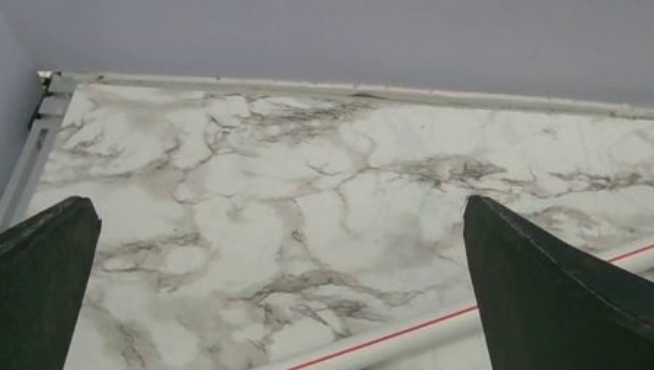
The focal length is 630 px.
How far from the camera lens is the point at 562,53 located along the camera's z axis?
58.8 centimetres

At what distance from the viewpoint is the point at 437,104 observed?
63.6 centimetres

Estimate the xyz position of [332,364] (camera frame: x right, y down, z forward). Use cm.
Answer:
(0.4, 13.6, 49.3)

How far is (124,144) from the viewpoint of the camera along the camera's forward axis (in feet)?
2.001

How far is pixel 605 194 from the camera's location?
22.84 inches

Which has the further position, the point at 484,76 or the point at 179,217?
the point at 484,76

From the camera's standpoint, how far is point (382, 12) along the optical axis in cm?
56.4

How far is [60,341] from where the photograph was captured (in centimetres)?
12.8

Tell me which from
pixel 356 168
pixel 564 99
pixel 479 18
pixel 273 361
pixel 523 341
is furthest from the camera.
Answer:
pixel 564 99

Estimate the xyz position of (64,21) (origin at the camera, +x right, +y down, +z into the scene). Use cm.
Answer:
(-26.3, -16.4, 61.1)

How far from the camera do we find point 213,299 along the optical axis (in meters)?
0.529

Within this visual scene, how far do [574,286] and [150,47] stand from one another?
0.600m

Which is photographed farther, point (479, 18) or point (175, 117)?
point (175, 117)

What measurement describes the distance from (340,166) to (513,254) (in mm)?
480

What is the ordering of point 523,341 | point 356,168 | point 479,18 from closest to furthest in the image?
1. point 523,341
2. point 479,18
3. point 356,168

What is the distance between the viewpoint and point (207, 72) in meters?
0.655

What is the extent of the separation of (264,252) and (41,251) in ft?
1.435

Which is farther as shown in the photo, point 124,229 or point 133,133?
point 133,133

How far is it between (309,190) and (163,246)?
139 mm

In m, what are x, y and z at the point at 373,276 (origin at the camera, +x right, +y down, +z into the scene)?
(0.039, 0.075, 0.539)

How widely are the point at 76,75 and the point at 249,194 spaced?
10.23 inches

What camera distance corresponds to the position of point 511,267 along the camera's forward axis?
0.119 meters

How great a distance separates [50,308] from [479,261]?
0.290 feet
